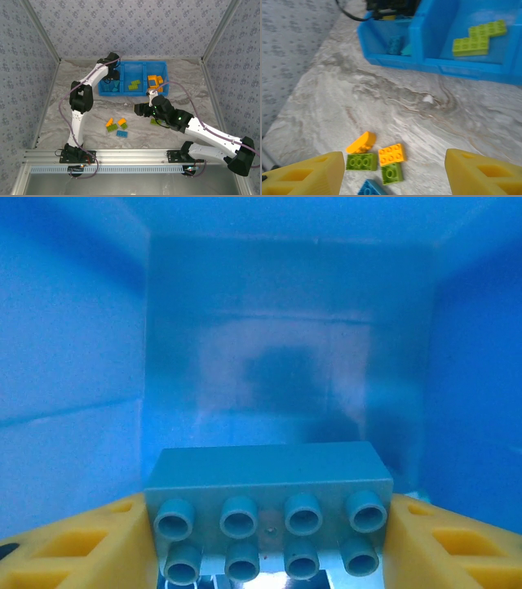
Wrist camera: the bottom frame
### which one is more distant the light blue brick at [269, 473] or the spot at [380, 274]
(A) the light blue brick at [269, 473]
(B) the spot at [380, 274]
B

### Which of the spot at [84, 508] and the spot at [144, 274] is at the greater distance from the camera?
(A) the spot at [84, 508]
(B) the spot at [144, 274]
B

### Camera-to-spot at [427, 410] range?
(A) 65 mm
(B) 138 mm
B

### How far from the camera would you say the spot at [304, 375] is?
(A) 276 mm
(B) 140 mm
B

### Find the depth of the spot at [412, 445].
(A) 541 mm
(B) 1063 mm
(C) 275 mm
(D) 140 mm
D

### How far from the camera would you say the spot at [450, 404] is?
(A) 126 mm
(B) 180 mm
A

